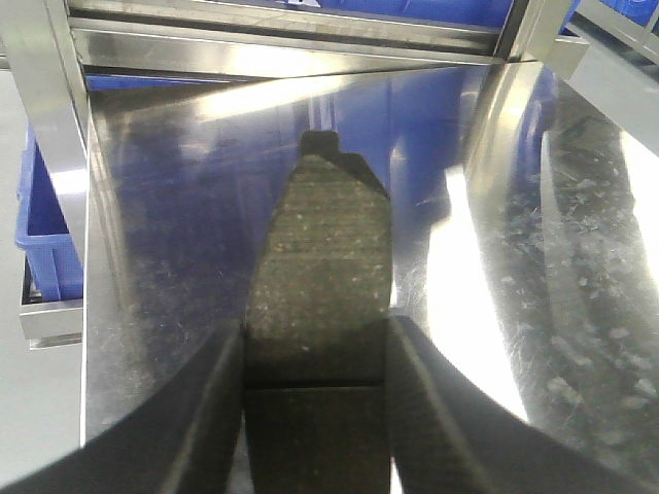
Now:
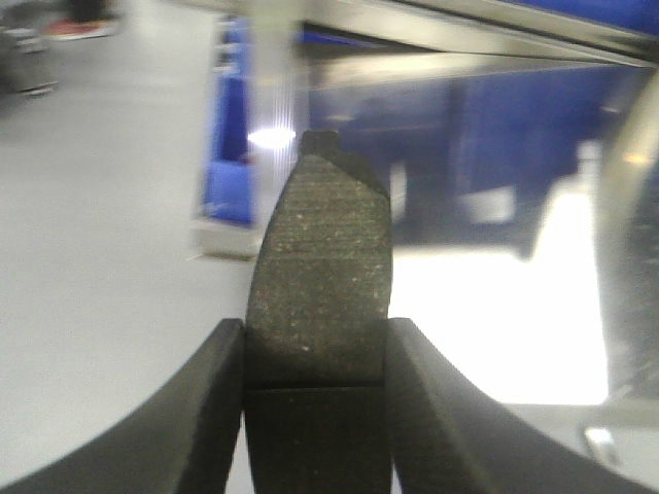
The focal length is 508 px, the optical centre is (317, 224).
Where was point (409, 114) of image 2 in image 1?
[235, 174]
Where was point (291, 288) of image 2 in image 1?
moved
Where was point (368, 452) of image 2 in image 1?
moved
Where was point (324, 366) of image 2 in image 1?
moved
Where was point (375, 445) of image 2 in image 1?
moved
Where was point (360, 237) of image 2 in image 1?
moved
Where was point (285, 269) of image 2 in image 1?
moved
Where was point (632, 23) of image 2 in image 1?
[469, 17]
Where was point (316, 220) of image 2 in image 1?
moved
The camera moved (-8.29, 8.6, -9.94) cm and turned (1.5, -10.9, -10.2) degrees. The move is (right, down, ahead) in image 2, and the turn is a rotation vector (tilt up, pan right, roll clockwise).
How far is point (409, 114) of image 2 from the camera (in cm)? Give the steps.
Same point in image 1: (235, 174)
Lens distortion: small
Without the rotation = (235, 174) rotated by (-1.5, 10.9, 10.2) degrees = (341, 183)
Shift in y = 183 - 114 = 69 px
Pixels from centre = 183 - 224 = -41 px
Depth = (focal length × move down - pixels from centre × move ahead) / shift = (508 × 8.6 - (-41) × (-9.94)) / 69 = (4368.8 - 407.54) / 69 = 3961.26 / 69 = 57.4 cm
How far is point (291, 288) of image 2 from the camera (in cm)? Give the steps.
Same point in image 1: it moved, so can't triangulate
Estimated depth ≈ 11.7 cm
